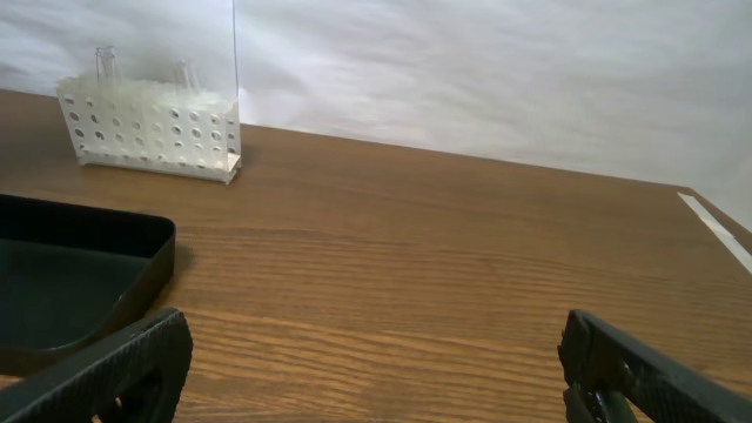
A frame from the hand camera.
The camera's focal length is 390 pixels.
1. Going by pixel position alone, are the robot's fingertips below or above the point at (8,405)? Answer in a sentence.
The robot's fingertips appear above the point at (8,405) in the image.
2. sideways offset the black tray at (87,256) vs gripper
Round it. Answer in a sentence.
The TCP must translate sideways to align with the black tray at (87,256), by 10 inches left.
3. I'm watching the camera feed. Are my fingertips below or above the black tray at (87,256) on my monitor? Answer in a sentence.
The fingertips appear below the black tray at (87,256) in the image.
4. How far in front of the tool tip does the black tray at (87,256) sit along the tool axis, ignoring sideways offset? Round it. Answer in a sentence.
To be level with the black tray at (87,256), the gripper must still advance 7 inches.
